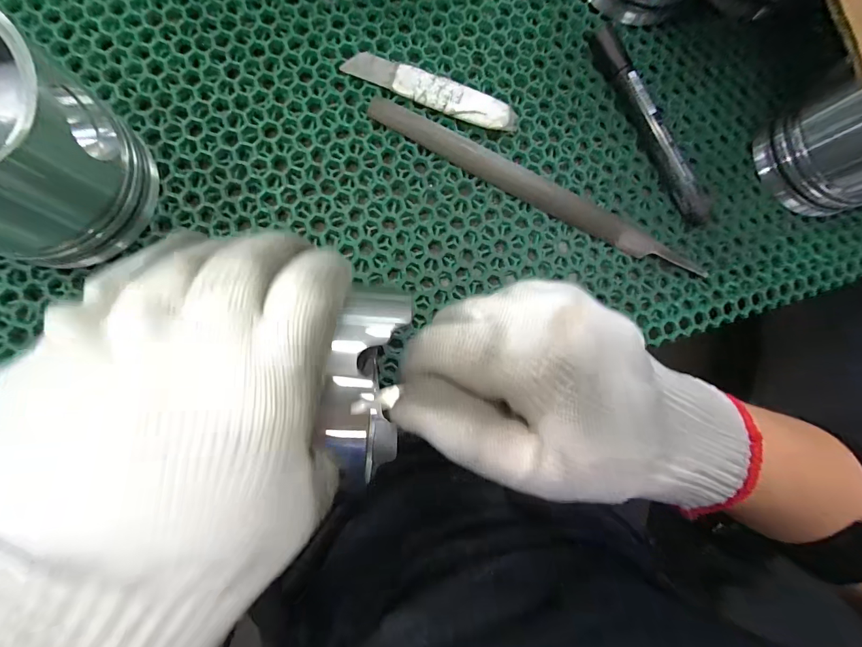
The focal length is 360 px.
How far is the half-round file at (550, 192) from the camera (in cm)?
23.7
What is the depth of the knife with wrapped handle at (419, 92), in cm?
23.0
